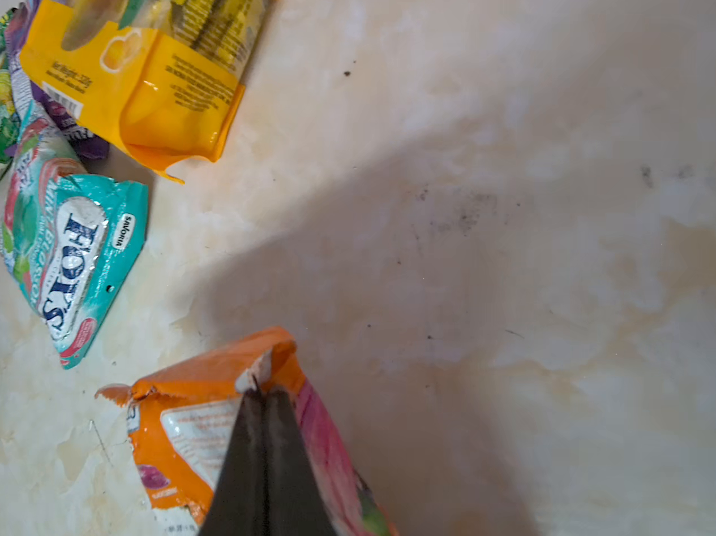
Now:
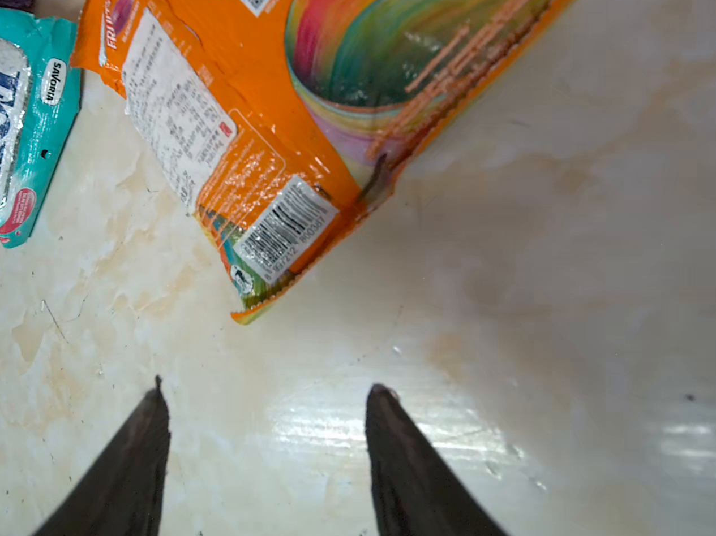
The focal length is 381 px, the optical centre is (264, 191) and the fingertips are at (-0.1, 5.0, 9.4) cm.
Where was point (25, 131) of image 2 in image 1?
[95, 271]
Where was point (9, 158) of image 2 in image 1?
[80, 293]
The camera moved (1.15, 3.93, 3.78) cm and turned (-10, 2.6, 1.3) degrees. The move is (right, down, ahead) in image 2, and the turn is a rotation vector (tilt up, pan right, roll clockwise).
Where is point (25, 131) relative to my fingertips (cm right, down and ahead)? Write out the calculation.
In image 1: (95, 271)
Lens distortion: small, but non-square pixels can throw off triangulation
Depth by eye ~ 20.9 cm
Right of the camera ~ -13.1 cm
Down from the camera ~ -3.1 cm
From the fingertips = (right, down, depth) - fingertips = (-13.1, -3.1, 20.9) - (-0.1, 5.0, 9.4) = (-13.0, -8.1, 11.5) cm
Between the fingers? no
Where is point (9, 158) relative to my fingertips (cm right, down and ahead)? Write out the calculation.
In image 1: (80, 293)
Lens distortion: small, but non-square pixels can throw off triangulation
Depth by eye ~ 21.2 cm
Right of the camera ~ -14.1 cm
Down from the camera ~ -1.7 cm
From the fingertips = (right, down, depth) - fingertips = (-14.1, -1.7, 21.2) - (-0.1, 5.0, 9.4) = (-14.0, -6.7, 11.8) cm
Between the fingers? no
